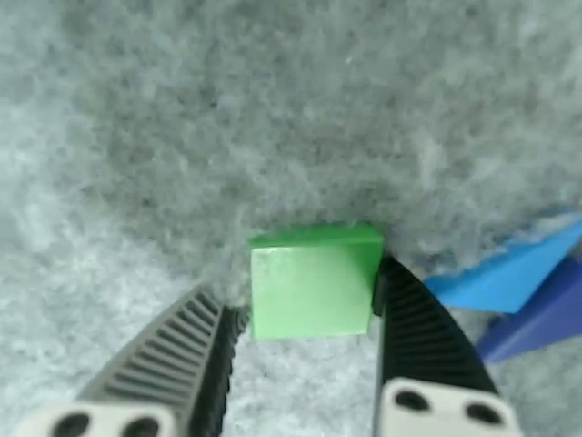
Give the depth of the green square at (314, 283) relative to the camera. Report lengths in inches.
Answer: About 4.1in
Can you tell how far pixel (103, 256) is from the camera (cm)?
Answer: About 10.0cm
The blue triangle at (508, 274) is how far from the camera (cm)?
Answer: About 11.0cm
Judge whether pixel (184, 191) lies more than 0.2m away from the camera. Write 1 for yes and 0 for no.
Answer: 0
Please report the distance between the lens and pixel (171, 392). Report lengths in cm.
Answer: About 7.8cm
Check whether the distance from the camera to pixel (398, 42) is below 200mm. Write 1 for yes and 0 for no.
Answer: 1
